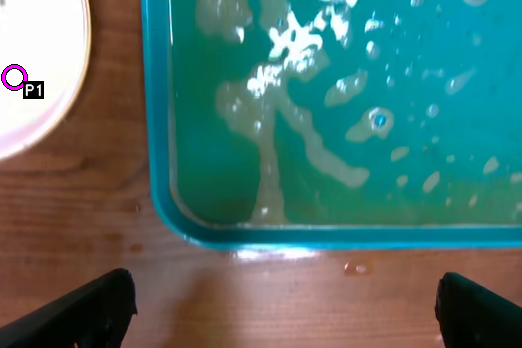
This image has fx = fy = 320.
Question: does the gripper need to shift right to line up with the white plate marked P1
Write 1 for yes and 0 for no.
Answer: 0

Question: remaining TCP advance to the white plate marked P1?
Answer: 12.0cm

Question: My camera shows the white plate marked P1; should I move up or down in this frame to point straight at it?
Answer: Up

